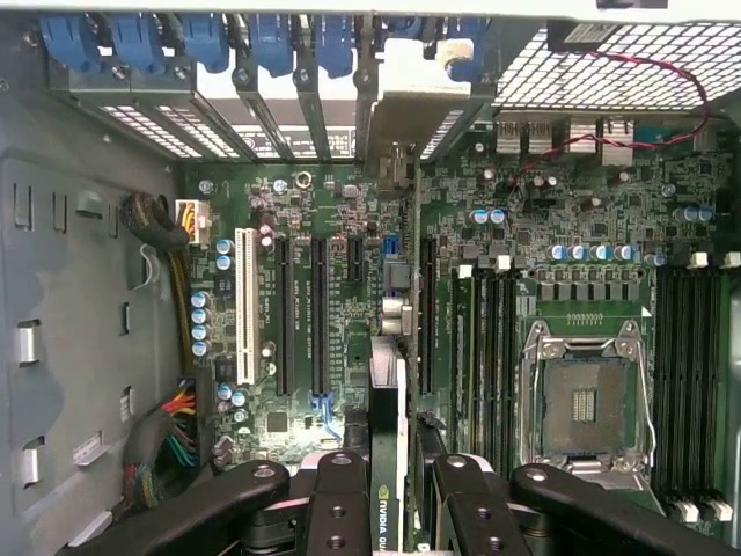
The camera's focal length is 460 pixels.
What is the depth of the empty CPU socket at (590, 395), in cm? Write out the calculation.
Physical size ≈ 7.7 cm
Edge pixels: (522, 395), (646, 395)
Size in the image = 646 - 522 = 124 px
Depth = focal length · physical size / size in the image = 460 · 7.7 / 124 = 28.6 cm
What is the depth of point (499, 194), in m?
0.264
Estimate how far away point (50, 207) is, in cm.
15.2
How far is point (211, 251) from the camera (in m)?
0.259
